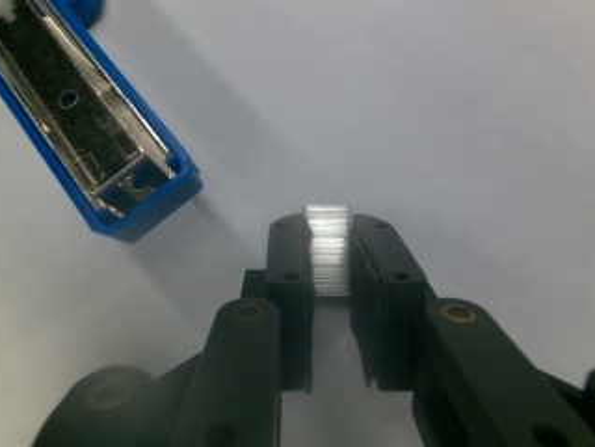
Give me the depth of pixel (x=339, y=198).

Its depth is about 118 millimeters.

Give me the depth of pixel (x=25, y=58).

Its depth is about 93 millimeters.

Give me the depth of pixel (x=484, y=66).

Its depth is about 124 millimeters.

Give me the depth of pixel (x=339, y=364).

Its depth is about 108 millimeters.

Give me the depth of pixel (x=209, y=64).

Its depth is about 129 millimeters.

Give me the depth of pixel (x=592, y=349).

Its depth is about 106 millimeters.

